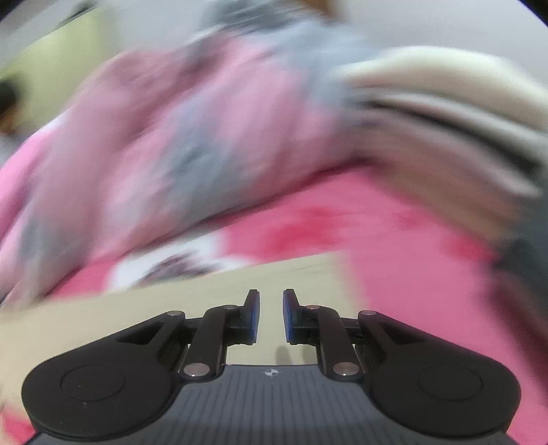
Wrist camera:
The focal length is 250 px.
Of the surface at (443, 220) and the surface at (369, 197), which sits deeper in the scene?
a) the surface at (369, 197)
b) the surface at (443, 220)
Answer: a
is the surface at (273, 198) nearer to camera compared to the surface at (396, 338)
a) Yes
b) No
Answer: b
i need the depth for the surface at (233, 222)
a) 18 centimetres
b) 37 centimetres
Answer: b
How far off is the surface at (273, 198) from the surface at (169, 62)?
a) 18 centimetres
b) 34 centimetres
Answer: b
